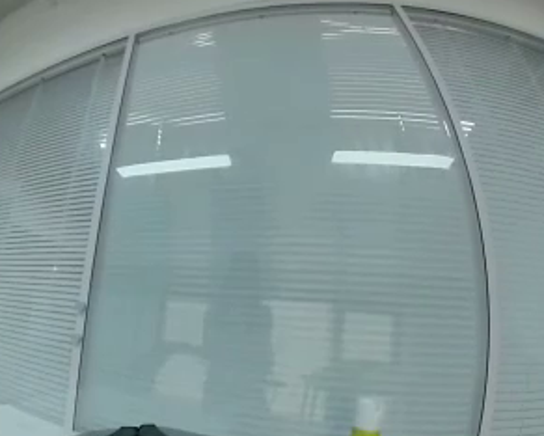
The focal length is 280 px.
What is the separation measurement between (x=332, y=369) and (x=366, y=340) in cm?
10.4

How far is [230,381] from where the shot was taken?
23.80 inches

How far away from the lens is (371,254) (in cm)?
73.7

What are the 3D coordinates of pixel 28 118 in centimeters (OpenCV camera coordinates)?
(-106.1, -55.1, 100.1)

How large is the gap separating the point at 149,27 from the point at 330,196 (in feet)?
3.53

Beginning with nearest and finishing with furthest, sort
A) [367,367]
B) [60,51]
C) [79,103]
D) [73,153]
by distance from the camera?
1. [367,367]
2. [73,153]
3. [79,103]
4. [60,51]

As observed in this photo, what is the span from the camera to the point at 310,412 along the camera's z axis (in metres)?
0.59

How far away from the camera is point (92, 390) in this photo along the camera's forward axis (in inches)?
21.91

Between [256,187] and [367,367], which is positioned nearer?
[367,367]

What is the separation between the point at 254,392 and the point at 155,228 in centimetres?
51.4

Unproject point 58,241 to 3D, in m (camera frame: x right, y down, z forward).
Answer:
(-0.678, 0.048, 0.739)

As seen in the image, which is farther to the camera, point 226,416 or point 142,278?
point 142,278

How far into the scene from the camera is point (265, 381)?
2.003 feet

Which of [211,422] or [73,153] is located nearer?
[211,422]

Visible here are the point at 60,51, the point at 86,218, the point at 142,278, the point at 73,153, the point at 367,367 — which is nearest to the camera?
the point at 367,367

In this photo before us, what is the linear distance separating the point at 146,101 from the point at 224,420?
105.3 centimetres

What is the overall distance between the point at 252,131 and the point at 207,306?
0.53 m

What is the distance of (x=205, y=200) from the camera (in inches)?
31.18

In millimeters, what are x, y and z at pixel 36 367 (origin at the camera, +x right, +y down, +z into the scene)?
(-685, 443, 560)

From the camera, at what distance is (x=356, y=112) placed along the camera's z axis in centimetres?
90.6

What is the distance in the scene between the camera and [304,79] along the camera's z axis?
3.165 ft

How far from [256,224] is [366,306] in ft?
1.10

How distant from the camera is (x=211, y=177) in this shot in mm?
819
